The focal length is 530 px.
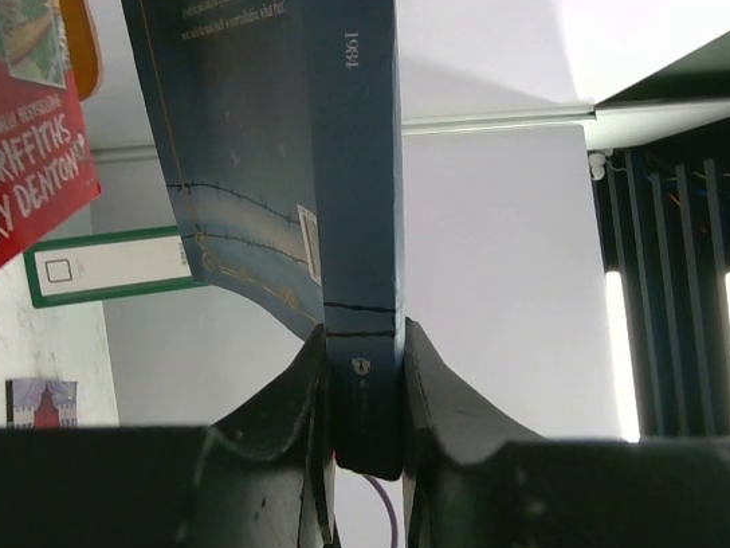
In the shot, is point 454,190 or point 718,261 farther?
point 718,261

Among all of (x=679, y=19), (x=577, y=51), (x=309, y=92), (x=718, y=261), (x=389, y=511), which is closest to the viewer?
(x=309, y=92)

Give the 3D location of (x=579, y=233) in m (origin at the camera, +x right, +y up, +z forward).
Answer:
(0.428, 0.082, 1.038)

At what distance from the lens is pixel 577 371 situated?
1037 mm

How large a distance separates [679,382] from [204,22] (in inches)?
106.69

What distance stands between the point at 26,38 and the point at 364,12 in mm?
137

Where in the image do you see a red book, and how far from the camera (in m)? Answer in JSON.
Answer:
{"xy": [7, 198], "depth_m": 0.150}

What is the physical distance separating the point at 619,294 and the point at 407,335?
284.4 centimetres

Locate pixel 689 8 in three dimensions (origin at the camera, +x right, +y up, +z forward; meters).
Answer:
(0.397, 0.325, 0.623)

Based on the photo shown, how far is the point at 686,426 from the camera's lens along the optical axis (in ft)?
7.786

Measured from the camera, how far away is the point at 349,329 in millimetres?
106

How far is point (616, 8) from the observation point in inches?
23.67

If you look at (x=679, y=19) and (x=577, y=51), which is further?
(x=577, y=51)

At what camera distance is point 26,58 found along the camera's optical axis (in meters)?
0.165

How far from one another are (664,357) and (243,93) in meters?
2.812

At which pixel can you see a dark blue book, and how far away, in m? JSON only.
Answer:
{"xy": [369, 265], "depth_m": 0.100}

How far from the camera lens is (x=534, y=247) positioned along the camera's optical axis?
1.021 metres

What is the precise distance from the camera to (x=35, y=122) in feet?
0.552

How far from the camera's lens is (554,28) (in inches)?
25.08
